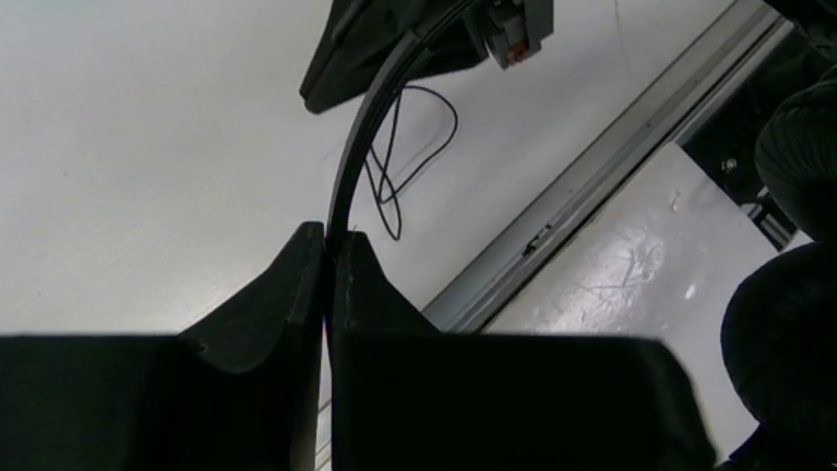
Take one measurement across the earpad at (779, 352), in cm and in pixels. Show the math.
Physical size: about 5.3 cm
Edge pixels: (779, 257), (779, 437)
Apparent size = 437 - 257 = 180 px
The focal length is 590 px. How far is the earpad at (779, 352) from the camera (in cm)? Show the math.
Distance from the camera = focal length * physical size / apparent size = 590 * 5.3 / 180 = 17.4 cm
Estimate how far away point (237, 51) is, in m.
0.492
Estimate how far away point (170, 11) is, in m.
0.495
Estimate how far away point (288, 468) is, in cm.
7.3
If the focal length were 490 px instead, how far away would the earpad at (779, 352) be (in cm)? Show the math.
Distance from the camera = focal length * physical size / apparent size = 490 * 5.3 / 180 = 14.4 cm
